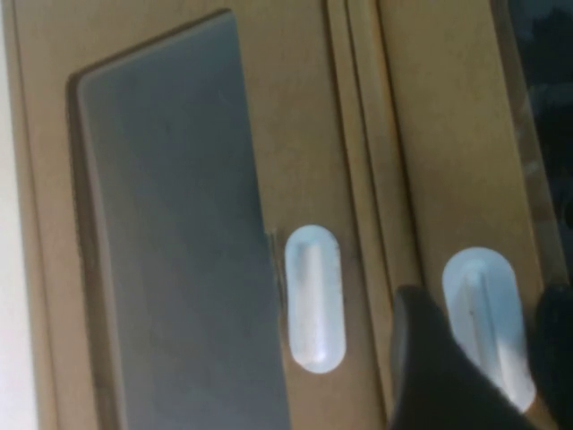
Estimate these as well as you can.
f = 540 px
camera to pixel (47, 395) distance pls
19.5 centimetres.
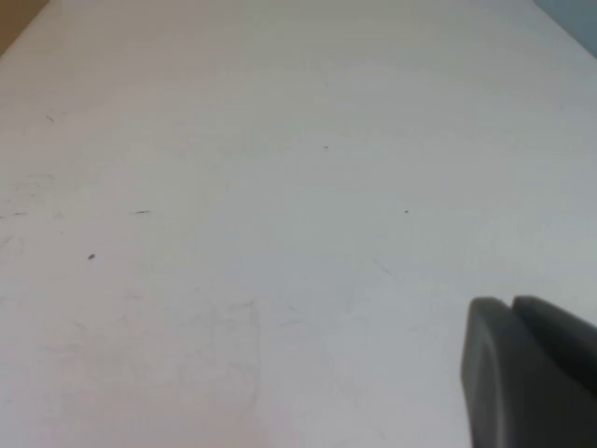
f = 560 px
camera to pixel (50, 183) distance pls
38.4 centimetres.
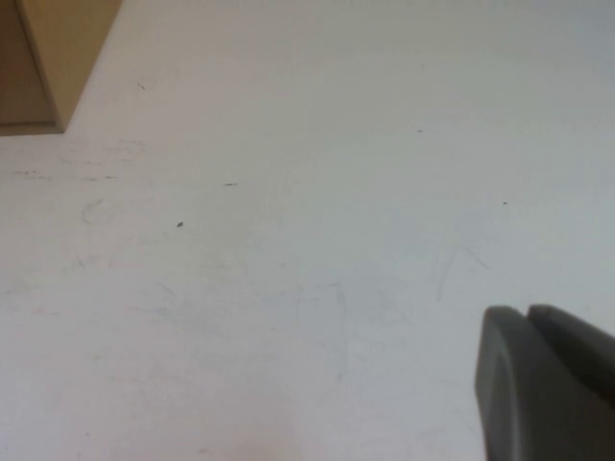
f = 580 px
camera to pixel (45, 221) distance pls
34.3 centimetres.
